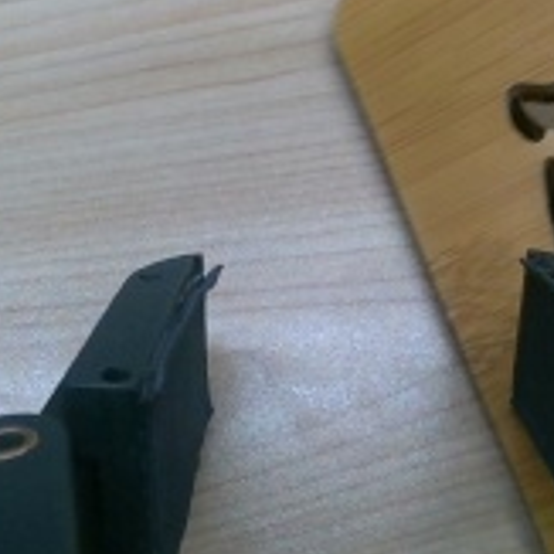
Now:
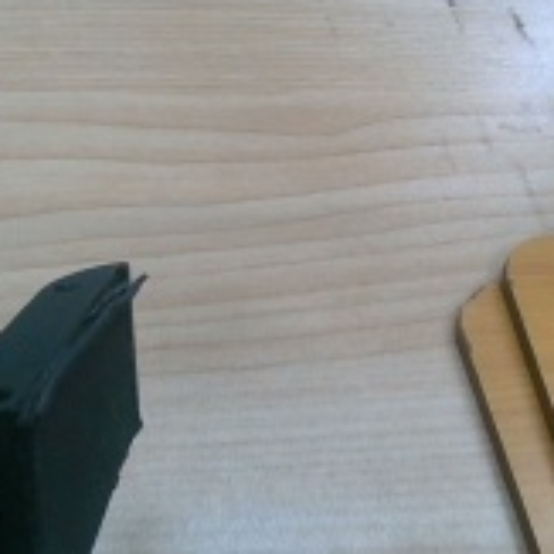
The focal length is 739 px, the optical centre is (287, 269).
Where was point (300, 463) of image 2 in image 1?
[312, 170]
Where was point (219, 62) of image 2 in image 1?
out of view
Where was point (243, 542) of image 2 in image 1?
[257, 249]
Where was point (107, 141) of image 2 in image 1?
out of view
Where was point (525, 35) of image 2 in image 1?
out of view
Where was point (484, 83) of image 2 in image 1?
out of view
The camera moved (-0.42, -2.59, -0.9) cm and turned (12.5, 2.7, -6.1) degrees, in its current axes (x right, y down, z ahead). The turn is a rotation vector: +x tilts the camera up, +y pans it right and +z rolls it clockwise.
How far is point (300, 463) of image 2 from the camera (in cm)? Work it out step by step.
Match in image 1: (312, 170)
Lens distortion: small
With the camera's turn undone = (312, 170) rotated by (-12.5, -2.7, 6.1) degrees = (279, 333)
Parallax in y = 333 − 463 = -130 px
Pixels from centre = 333 − 269 = 64 px
Depth = (focal length × move down − pixels from centre × move ahead) / parallax = (739 × (-2.59) − 64 × (-0.9)) / (-130) = (-1914.01 − (-57.6)) / (-130) = -1856.41 / (-130) = 14.3 cm
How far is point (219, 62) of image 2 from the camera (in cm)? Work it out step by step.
Match in image 1: out of view, so can't triangulate
Estimated depth ≈ 20.9 cm
